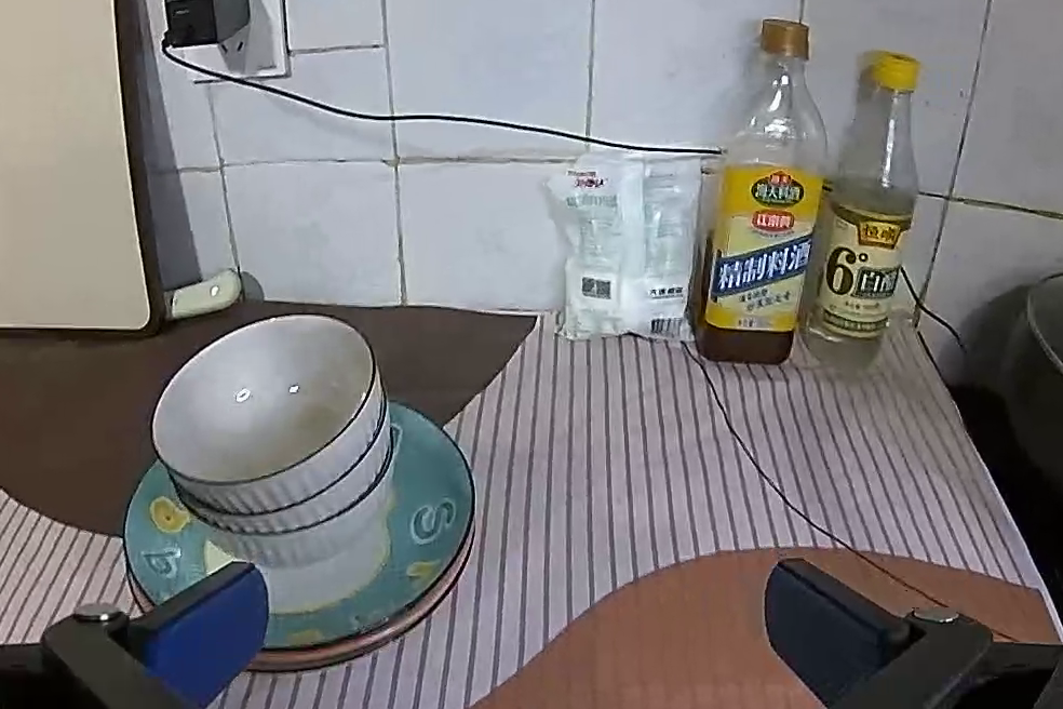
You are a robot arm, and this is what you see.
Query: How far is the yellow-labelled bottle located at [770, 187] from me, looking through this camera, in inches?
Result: 21.0 inches
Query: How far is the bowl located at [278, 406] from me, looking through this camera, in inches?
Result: 16.3 inches
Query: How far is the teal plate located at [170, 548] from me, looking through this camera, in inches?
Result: 16.7 inches
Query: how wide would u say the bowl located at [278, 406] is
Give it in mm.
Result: 116 millimeters
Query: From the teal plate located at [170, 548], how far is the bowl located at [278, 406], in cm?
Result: 10.9 centimeters
